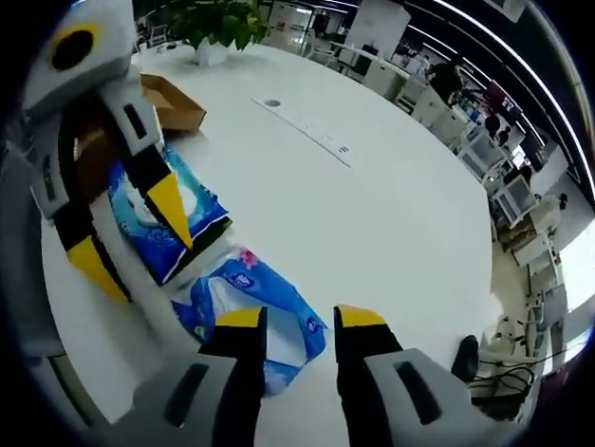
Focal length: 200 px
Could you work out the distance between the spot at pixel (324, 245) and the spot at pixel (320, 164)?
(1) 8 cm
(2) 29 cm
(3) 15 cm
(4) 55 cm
3
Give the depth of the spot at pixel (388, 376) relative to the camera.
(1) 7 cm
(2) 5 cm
2
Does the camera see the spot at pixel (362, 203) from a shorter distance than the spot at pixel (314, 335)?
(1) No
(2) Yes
1
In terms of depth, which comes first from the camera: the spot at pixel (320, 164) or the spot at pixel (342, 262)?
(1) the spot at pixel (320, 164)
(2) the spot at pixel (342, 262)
2
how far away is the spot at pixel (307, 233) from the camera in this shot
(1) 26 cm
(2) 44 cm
1
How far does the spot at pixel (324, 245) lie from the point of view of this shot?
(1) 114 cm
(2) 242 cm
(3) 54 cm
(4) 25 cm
4
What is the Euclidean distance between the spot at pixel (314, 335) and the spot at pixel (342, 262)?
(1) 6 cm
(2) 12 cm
2
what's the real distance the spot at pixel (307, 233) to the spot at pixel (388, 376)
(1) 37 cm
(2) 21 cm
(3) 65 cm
2
